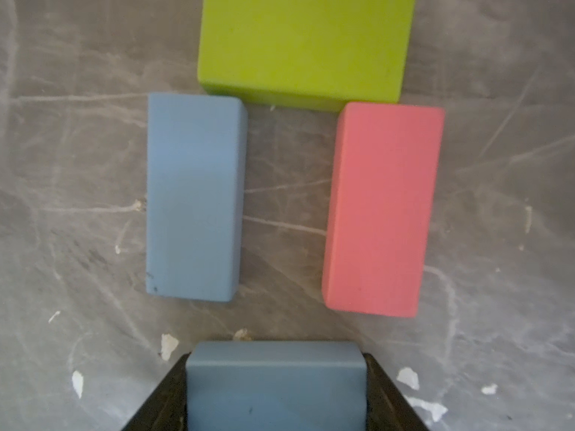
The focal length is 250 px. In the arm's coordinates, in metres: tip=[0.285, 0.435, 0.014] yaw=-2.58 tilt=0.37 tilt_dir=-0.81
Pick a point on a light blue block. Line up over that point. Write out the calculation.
Light blue block: pixel (274, 394)
Spot straight below the gripper: (273, 368)
Offset right in the image ~ 0.002 m
Offset up in the image ~ 0.003 m
Image right, in the arm's axes = (cos(yaw), sin(yaw)) = (cos(-2.58), sin(-2.58)) = (-0.846, -0.533)
Image up, in the arm's axes = (-sin(yaw), cos(yaw)) = (0.533, -0.846)
Move = offset right * image right + offset up * image up = 0.002 * (-0.846, -0.533) + 0.003 * (0.533, -0.846) = (0.000, -0.004) m
Goal = tip + move = (0.285, 0.435) + (0.000, -0.004) = (0.285, 0.431) m
Distance to move = sqrt(0.000**2 + (-0.004)**2) = 0.004 m
Lined up to begin with (within 0.02 m)? 0.004 < 0.02, so yes
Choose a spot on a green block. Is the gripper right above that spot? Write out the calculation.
Green block: pixel (305, 51)
Spot straight below the gripper: (273, 368)
Offset right in the image ~ 0.010 m
Offset up in the image ~ 0.098 m
Image right, in the arm's axes = (cos(yaw), sin(yaw)) = (cos(-2.58), sin(-2.58)) = (-0.846, -0.533)
Image up, in the arm's axes = (-sin(yaw), cos(yaw)) = (0.533, -0.846)
Move = offset right * image right + offset up * image up = 0.010 * (-0.846, -0.533) + 0.098 * (0.533, -0.846) = (0.044, -0.088) m
Goal = tip + move = (0.285, 0.435) + (0.044, -0.088) = (0.329, 0.347) m
Distance to move = sqrt(0.044**2 + (-0.088)**2) = 0.098 m
Lined up (within 0.02 m)? 0.098 >= 0.02, so no
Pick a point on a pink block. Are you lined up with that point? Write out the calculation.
Pink block: pixel (384, 209)
Spot straight below the gripper: (273, 368)
Offset right in the image ~ 0.034 m
Offset up in the image ~ 0.056 m
Image right, in the arm's axes = (cos(yaw), sin(yaw)) = (cos(-2.58), sin(-2.58)) = (-0.846, -0.533)
Image up, in the arm's axes = (-sin(yaw), cos(yaw)) = (0.533, -0.846)
Move = offset right * image right + offset up * image up = 0.034 * (-0.846, -0.533) + 0.056 * (0.533, -0.846) = (0.001, -0.065) m
Goal = tip + move = (0.285, 0.435) + (0.001, -0.065) = (0.286, 0.370) m
Distance to move = sqrt(0.001**2 + (-0.065)**2) = 0.065 m
Lined up (within 0.02 m)? 0.065 >= 0.02, so no
